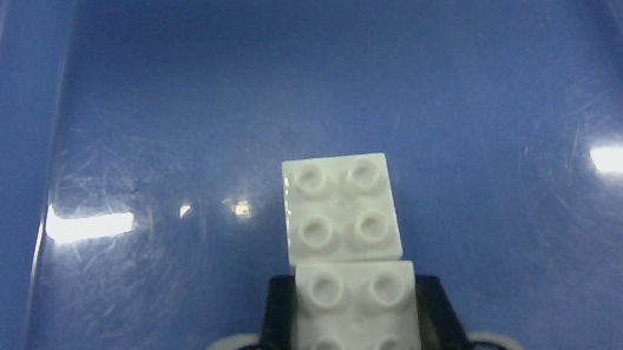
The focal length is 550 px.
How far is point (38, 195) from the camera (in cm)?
17.8
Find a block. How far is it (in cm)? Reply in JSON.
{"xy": [341, 219], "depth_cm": 15.6}
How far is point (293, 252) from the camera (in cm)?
15.2
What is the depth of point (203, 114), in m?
0.197
